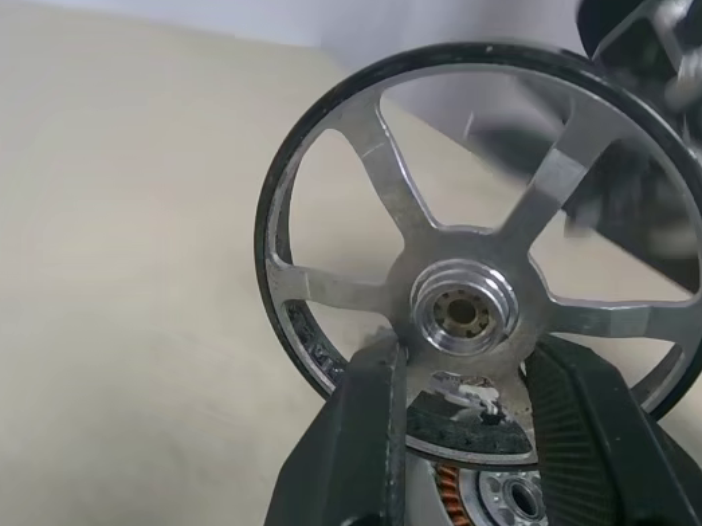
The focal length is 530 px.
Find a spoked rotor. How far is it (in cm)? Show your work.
Position in the image: (465, 298)
Opposite edges: (277, 331), (701, 169)
Size in the image = √((701 - 277)² + (331 - 169)²) = 454 px
Physical size ≈ 8.0 cm
Distance from the camera = focal length · physical size / size in the image = 530 · 8.0 / 454 = 9.3 cm
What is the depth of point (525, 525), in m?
0.192
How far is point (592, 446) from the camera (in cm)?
6.5
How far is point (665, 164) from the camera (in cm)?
7.9
